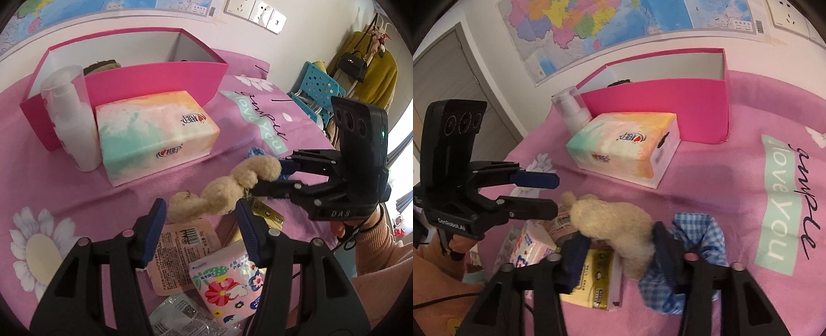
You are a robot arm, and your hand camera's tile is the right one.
[INFO] the blue checked scrunchie at (x=713, y=240) camera distance: 99 millimeters
[INFO] nearer item, the surface at (x=585, y=84) vs the yellow packet at (x=592, y=281): the yellow packet at (x=592, y=281)
[INFO] camera range to the surface at (x=669, y=110): 191 millimeters
